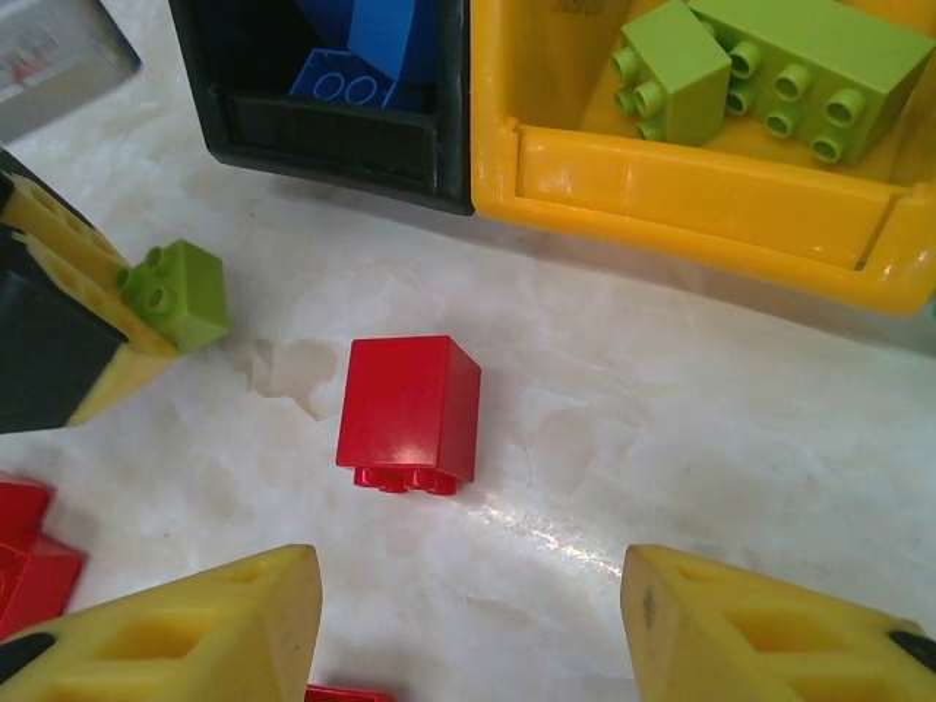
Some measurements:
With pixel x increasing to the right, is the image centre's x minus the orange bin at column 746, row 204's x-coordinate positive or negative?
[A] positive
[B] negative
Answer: [B] negative
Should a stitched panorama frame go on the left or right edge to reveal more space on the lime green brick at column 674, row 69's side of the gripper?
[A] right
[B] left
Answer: [A] right
